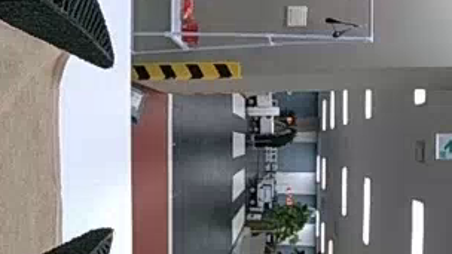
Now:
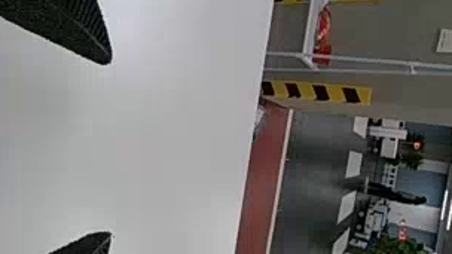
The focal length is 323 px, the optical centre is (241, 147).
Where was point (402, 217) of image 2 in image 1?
[287, 186]
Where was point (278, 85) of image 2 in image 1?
[152, 68]
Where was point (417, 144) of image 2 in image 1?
[289, 119]
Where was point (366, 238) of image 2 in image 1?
[260, 210]
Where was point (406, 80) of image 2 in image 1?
[268, 52]
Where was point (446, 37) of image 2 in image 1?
[293, 13]
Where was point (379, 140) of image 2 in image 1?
[258, 119]
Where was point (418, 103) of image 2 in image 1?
[279, 71]
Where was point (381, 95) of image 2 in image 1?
[249, 69]
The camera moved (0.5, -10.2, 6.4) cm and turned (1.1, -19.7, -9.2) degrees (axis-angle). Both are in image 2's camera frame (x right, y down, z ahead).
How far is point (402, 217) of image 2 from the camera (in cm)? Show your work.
Same point in image 1: (287, 186)
Lens distortion: small
With the camera's turn undone = (287, 186) rotated by (-1.1, 19.7, 9.2) degrees = (402, 215)
Disparity in y = 215 - 217 = -2 px, too small to triangulate
Estimated depth ≈ 1184.3 cm
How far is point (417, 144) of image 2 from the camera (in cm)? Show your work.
Same point in image 1: (289, 119)
Lens distortion: small
With the camera's turn undone = (289, 119) rotated by (-1.1, 19.7, 9.2) degrees = (417, 141)
Disparity in y = 141 - 144 = -3 px, too small to triangulate
Estimated depth ≈ 1180.4 cm
